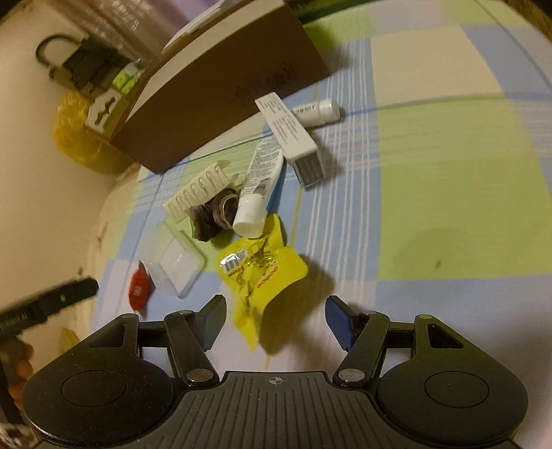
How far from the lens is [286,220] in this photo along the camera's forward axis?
23.7 centimetres

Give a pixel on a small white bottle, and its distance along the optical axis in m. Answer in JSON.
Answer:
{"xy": [316, 112], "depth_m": 0.243}

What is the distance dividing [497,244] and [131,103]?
0.581 m

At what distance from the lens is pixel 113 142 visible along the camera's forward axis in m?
0.339

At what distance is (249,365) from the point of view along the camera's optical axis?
19.6 centimetres

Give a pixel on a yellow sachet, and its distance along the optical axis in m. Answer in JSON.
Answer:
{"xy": [257, 273], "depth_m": 0.194}

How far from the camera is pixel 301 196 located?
0.239m

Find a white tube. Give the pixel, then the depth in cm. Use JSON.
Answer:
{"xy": [257, 187], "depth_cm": 24.8}

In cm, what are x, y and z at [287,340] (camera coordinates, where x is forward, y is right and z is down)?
(19.0, 0.9, 7.8)

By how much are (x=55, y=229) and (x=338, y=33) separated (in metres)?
1.723

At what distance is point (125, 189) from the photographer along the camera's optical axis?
4.259ft

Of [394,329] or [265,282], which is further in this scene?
[265,282]

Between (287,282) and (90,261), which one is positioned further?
(90,261)

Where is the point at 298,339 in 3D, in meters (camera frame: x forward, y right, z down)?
(0.185, 0.017, 0.076)

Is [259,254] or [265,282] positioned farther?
[259,254]

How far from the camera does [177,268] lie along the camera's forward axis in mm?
297

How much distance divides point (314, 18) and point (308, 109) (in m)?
0.346

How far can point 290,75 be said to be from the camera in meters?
0.282

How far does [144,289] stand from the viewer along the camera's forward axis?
0.983 feet

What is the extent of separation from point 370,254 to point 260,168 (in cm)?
15.2
